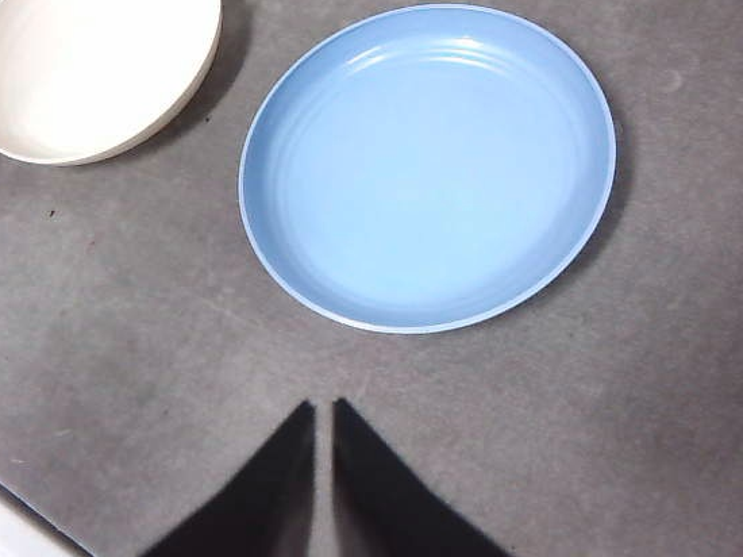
Vertical direction in the photo, the white plate at (95,53) to the blue plate at (426,166): down.
Looking at the blue plate at (426,166), you'd find the gripper off to the left in this shot.
The blue plate at (426,166) lies, in relation to the white plate at (95,53), on the right side of it in the image.
